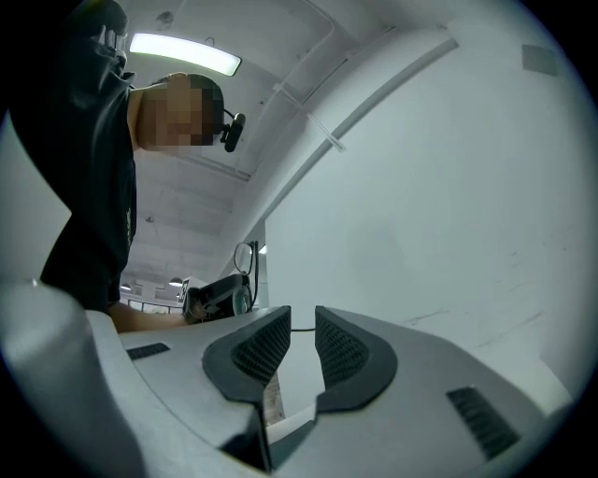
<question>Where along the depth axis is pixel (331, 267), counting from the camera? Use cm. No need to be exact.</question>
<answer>Estimated at 69 cm.</answer>
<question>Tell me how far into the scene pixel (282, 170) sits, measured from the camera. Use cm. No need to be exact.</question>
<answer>134 cm, roughly.</answer>
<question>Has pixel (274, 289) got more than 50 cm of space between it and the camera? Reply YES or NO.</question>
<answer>YES</answer>
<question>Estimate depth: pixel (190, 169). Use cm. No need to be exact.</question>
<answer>Around 204 cm.</answer>
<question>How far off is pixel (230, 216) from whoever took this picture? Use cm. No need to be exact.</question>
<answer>311 cm.</answer>
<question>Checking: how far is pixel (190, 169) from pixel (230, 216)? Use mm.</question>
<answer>Roughly 1350 mm in a straight line.</answer>
